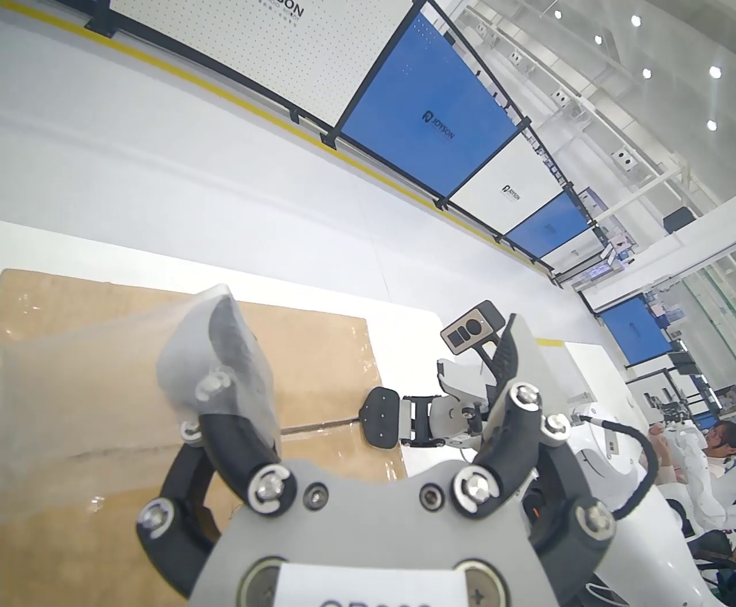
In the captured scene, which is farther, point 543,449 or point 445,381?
point 445,381

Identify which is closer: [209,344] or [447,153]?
[209,344]

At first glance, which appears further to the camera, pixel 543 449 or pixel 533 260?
pixel 533 260

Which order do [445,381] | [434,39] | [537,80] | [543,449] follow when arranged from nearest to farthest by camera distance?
[543,449], [445,381], [434,39], [537,80]

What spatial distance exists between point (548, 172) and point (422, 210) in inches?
68.37

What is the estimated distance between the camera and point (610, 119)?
14.539ft

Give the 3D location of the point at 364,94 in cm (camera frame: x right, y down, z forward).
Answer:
(-7.0, -158.8, 203.0)

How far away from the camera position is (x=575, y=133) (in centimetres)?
465.1

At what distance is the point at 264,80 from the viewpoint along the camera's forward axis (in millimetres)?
1736

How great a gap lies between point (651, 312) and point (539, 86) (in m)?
4.53

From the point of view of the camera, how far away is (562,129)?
472.7cm

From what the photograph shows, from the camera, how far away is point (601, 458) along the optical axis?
0.25 meters

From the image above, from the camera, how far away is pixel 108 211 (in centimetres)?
94.0

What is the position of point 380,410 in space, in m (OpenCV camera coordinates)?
(0.007, 0.108, 0.276)

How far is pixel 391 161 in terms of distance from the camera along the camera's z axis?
8.602 ft

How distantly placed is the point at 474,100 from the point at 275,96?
1623mm

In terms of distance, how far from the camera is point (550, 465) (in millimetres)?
74

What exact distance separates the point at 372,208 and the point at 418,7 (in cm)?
130.3

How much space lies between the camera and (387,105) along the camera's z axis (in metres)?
2.14

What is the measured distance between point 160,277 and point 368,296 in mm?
1309

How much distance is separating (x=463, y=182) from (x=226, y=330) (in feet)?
11.34

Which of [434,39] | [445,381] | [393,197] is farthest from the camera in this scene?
[393,197]

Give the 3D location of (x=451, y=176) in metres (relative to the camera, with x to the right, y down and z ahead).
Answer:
(0.844, -1.385, 2.970)
